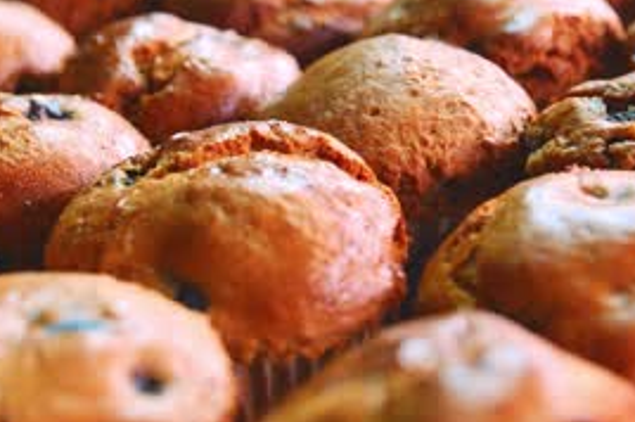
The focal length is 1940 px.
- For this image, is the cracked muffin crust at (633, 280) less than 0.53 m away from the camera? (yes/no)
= Yes.
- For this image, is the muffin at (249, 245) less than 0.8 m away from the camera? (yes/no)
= Yes.
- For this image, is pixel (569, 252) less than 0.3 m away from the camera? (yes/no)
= No.
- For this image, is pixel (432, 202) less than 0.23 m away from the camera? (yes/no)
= No.
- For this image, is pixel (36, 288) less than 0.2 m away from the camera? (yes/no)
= No.
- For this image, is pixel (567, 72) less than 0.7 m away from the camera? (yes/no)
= Yes.
